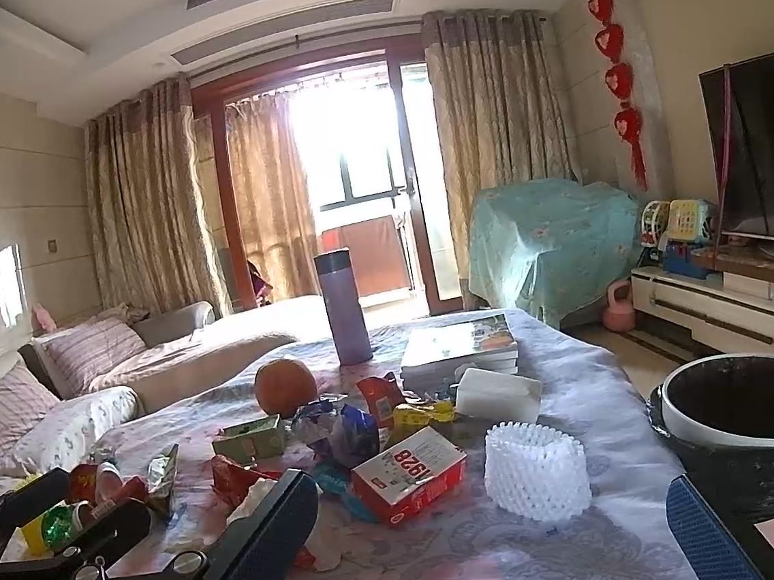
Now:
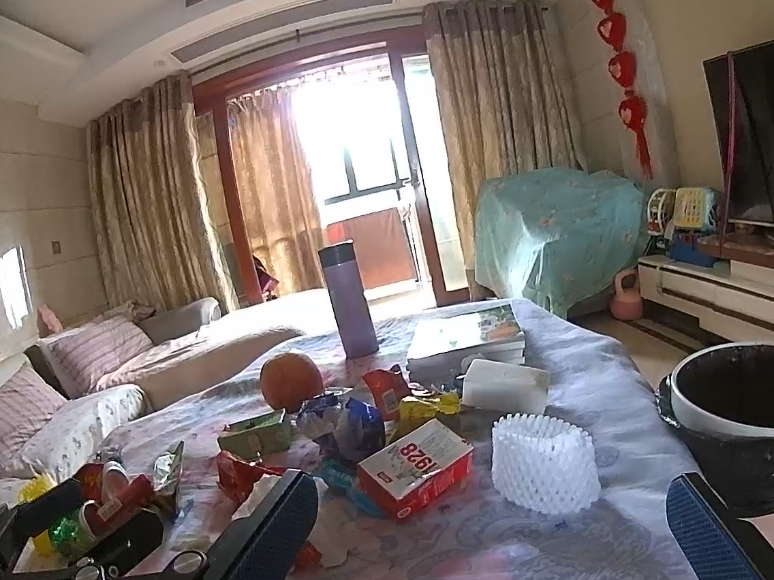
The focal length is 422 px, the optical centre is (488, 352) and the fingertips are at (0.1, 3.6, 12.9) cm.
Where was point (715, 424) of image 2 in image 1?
[705, 434]
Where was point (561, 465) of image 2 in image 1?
[553, 473]
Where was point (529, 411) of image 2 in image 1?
[521, 420]
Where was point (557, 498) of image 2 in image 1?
[548, 505]
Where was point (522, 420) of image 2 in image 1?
[514, 428]
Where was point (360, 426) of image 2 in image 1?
[354, 432]
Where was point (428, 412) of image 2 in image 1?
[421, 419]
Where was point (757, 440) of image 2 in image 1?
[746, 449]
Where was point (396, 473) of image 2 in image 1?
[390, 479]
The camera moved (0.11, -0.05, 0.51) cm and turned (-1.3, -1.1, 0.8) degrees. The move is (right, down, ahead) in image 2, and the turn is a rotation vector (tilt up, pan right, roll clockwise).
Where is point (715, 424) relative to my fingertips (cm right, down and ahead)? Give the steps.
Same point in image 1: (705, 434)
Lens distortion: too large to triangulate
Depth ≈ 28.9 cm
Right of the camera ≈ 17.5 cm
Down from the camera ≈ 5.6 cm
Offset = (right, down, depth) − fingertips = (17.5, 5.6, 28.9) − (0.1, 3.6, 12.9) = (17.4, 2.0, 16.0) cm
Is that point where the fingertips would close? no
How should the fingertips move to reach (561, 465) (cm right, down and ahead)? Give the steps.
Same point in image 1: (553, 473)
Lens distortion: small
Corrected for the turn = (553, 473) rotated by (1.3, 1.1, -0.8) degrees = (563, 462)
Shift in y = 462 − 465 = -3 px, too small to triangulate
Depth ≈ 25.7 cm
Right of the camera ≈ 4.6 cm
Down from the camera ≈ 7.1 cm
Offset = (right, down, depth) − fingertips = (4.6, 7.1, 25.7) − (0.1, 3.6, 12.9) = (4.5, 3.5, 12.8) cm
Is that point where the fingertips would close? no
